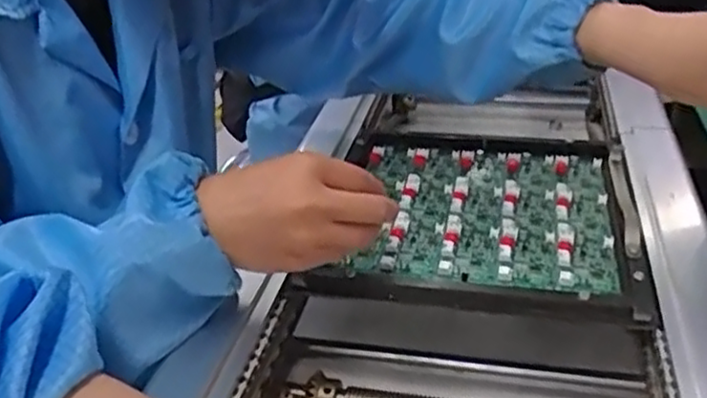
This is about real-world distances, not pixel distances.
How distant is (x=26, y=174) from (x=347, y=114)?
10.37 inches

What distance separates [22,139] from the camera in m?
0.42

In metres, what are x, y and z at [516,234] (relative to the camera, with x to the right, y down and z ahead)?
(0.109, 0.024, 0.474)

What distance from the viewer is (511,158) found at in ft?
1.78

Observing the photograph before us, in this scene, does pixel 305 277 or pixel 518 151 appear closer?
pixel 305 277

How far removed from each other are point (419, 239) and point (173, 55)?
21.3 centimetres

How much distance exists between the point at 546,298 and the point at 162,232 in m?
0.22

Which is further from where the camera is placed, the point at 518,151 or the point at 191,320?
the point at 518,151

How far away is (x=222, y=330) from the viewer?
1.388 feet

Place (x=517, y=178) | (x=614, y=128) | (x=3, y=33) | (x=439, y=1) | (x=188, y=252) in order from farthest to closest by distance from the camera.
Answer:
(x=614, y=128), (x=517, y=178), (x=439, y=1), (x=3, y=33), (x=188, y=252)

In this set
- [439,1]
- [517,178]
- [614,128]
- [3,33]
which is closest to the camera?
[3,33]

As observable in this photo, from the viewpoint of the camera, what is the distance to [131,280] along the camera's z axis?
35.0cm

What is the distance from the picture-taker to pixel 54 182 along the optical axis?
435mm

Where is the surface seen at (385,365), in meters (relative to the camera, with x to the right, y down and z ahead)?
(0.022, 0.117, 0.497)

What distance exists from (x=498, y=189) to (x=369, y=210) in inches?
5.95

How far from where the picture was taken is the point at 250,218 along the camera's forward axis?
0.39 m

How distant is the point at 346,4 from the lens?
0.49 metres

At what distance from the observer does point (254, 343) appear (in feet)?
1.37

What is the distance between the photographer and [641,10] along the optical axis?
0.37 m

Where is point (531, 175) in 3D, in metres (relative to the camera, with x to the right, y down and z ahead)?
(0.133, -0.017, 0.525)

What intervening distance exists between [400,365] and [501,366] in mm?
69

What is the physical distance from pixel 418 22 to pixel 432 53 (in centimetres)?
2.4

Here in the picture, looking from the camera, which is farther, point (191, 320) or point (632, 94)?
point (632, 94)
